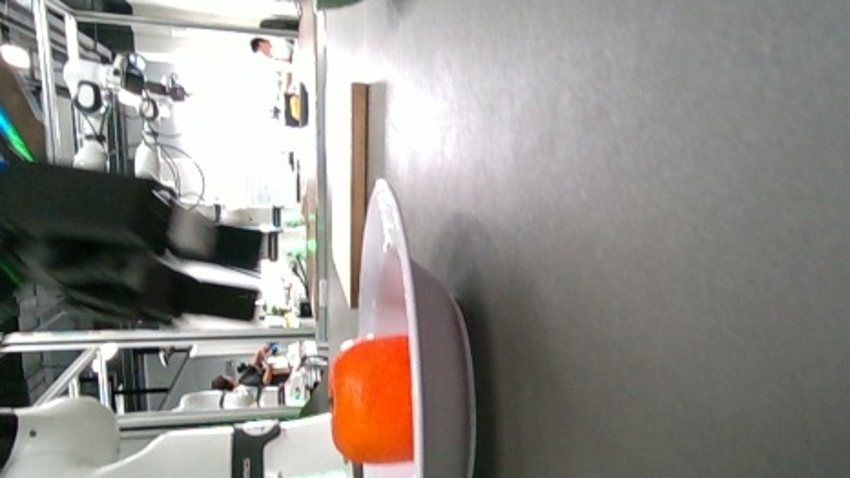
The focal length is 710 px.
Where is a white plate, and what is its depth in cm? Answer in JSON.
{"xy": [440, 431], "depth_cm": 28.1}
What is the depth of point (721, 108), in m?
0.14
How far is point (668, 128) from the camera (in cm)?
15.4
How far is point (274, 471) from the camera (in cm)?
82.7
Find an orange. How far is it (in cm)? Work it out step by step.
Location: (371, 367)
Edge pixels: (368, 338), (373, 462)
Apparent size = √((373 − 368)² + (462 − 338)²) = 124 px
Actual size ≈ 6.0 cm
Distance from the camera = focal length × actual size ÷ apparent size = 710 × 6.0 ÷ 124 = 34.4 cm
